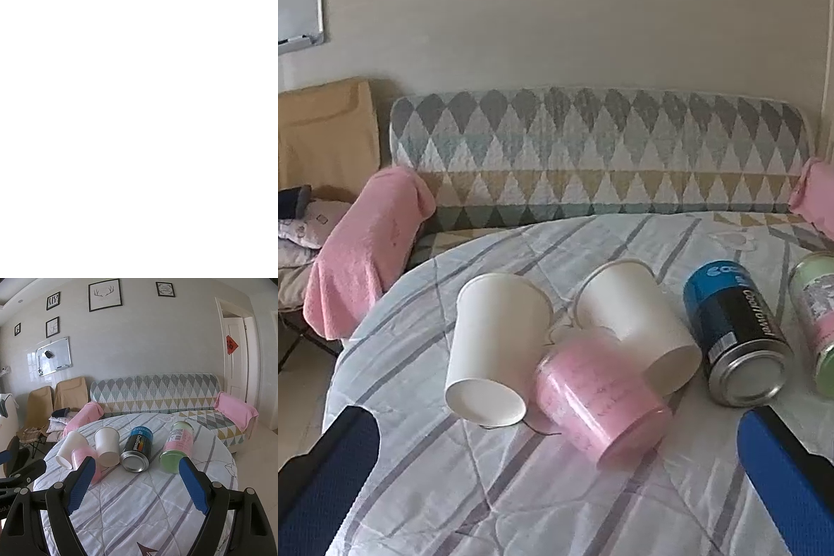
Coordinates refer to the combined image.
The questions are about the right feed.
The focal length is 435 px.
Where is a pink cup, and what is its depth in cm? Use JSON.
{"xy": [600, 406], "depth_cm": 22.4}
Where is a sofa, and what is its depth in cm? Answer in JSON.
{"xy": [600, 159], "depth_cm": 137.1}
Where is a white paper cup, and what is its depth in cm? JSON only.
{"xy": [495, 349], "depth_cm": 25.9}
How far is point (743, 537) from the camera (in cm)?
19.2
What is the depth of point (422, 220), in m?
1.314
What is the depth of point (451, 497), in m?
0.222
